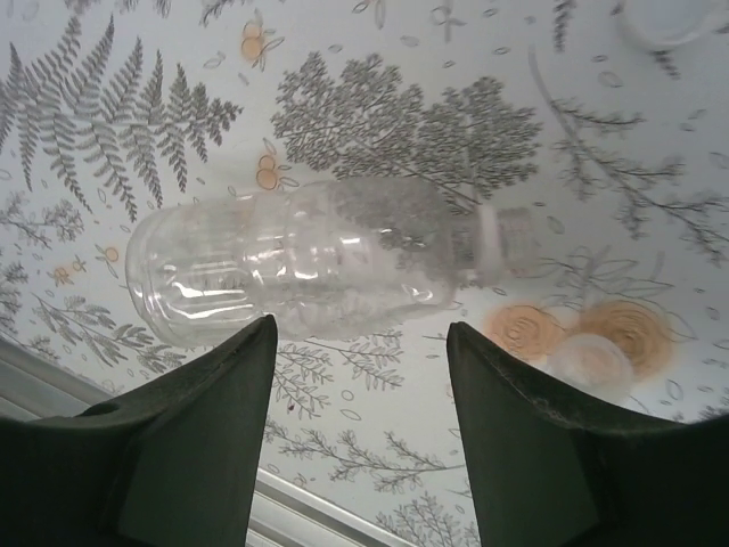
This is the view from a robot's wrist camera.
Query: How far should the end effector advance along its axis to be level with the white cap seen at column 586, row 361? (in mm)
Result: 16 mm
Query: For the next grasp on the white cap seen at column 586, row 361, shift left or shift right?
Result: right
